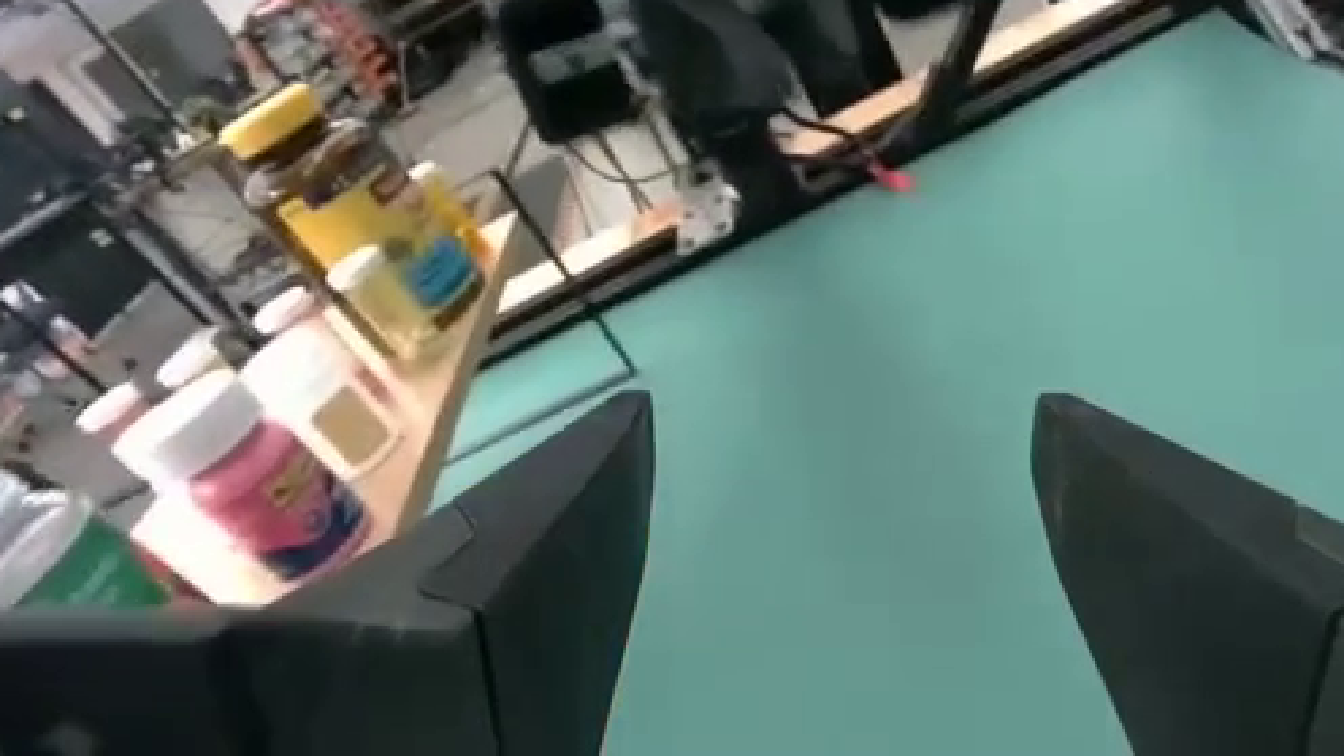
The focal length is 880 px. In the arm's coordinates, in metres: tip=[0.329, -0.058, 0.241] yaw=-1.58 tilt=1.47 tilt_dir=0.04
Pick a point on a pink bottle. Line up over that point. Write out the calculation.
Pink bottle: at (207, 448)
Where the gripper would land: below the picture
Gap right in the picture ≈ -0.231 m
Gap up in the picture ≈ 0.148 m
Picture right, in the arm's axes = (cos(yaw), sin(yaw)) = (cos(-1.58), sin(-1.58)) = (-0.009, -1.000)
Picture up, in the arm's axes = (-sin(yaw), cos(yaw)) = (1.000, -0.009)
Move = gap right * picture right + gap up * picture up = -0.231 * (-0.009, -1.000) + 0.148 * (1.000, -0.009) = (0.150, 0.230) m
Goal = tip + move = (0.329, -0.058) + (0.150, 0.230) = (0.479, 0.172) m
Distance to move = sqrt(0.150^2 + 0.230^2) = 0.275 m
Lined up before the move (within 0.02 m)? 0.275 >= 0.02, so no
